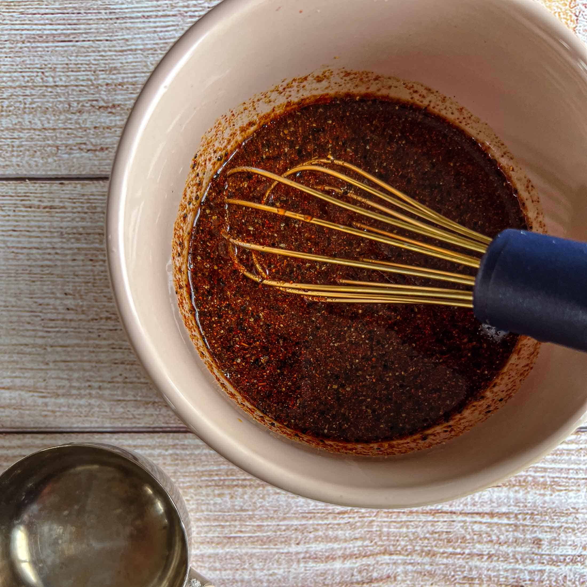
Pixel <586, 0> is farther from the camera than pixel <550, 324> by 5.5 centimeters.
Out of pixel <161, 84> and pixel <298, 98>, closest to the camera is pixel <161, 84>.
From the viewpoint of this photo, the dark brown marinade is 24.3 centimeters away.
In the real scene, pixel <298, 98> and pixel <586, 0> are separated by 9.4 centimeters, point to point.
